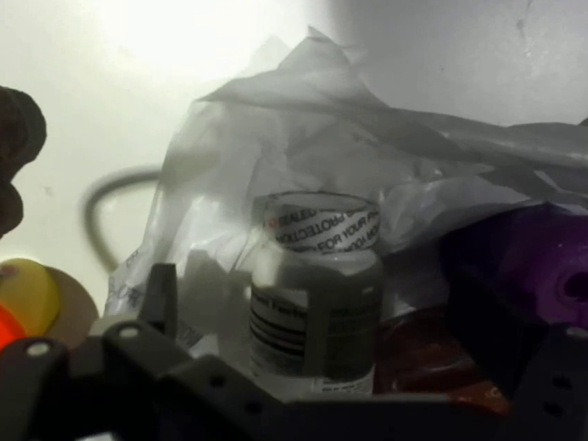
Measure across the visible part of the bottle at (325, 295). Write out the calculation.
True size ≈ 4.4 cm
Edge pixels: (251, 293), (381, 298)
Size in the image = √((381 - 251)² + (298 - 293)²) = 130 px
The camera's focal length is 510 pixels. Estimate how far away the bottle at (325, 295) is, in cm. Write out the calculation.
Depth = focal length · true size / size in the image = 510 · 4.4 / 130 = 17.3 cm
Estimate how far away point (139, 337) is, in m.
0.113
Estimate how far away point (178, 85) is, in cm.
19.8
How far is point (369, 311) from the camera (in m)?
0.170
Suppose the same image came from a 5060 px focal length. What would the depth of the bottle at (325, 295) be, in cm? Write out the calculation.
Depth = focal length · true size / size in the image = 5060 · 4.4 / 130 = 171.3 cm
